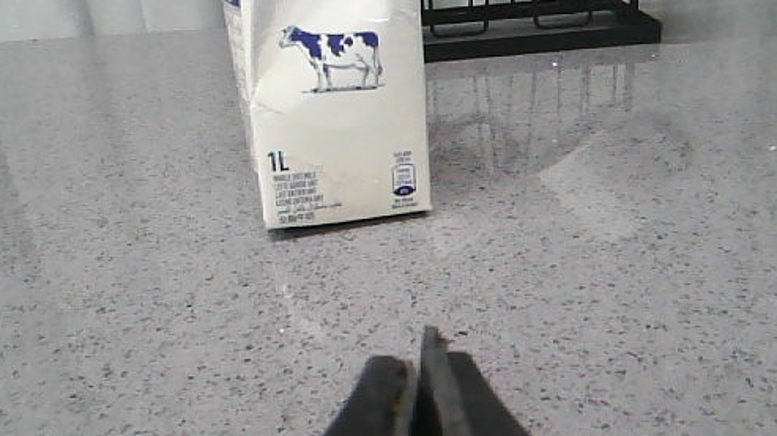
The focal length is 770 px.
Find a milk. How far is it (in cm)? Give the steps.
Location: (328, 60)
Opposite edges: (233, 59), (421, 48)
Size in pixels = √((421 − 233)² + (59 − 48)²) = 188 px
Physical size ≈ 7.5 cm
Depth = focal length × physical size ÷ size in pixels = 770 × 7.5 ÷ 188 = 30.7 cm
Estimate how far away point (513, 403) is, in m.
0.23
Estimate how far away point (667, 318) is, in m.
0.26
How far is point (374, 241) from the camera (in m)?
0.33
